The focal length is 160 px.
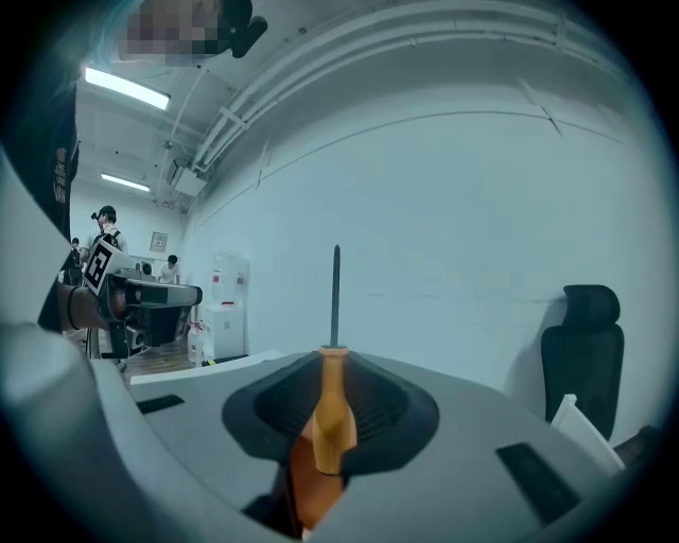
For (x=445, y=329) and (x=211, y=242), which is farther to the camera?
(x=211, y=242)

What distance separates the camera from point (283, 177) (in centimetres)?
124.7

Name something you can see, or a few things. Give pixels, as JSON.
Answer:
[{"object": "screwdriver", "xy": [331, 383]}]

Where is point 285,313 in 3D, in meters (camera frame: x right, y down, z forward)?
(-0.348, 0.272, 1.036)

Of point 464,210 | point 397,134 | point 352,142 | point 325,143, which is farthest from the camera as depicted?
point 325,143

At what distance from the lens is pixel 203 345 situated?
1174 mm

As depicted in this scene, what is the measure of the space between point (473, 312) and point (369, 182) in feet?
2.710

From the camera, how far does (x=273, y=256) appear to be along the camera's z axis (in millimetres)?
1173

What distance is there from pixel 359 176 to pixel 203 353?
2204 millimetres

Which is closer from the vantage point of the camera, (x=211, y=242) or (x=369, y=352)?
(x=369, y=352)

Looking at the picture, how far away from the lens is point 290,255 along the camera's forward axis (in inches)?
42.35

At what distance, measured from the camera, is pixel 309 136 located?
117.4 centimetres

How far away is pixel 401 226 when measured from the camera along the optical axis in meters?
0.720

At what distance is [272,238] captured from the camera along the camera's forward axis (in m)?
1.208

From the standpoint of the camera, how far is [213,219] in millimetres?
2091

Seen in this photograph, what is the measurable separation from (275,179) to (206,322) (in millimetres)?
1444

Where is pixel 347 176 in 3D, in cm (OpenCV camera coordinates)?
(6.3, -60.6, 91.0)

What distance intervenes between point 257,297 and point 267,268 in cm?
26.6
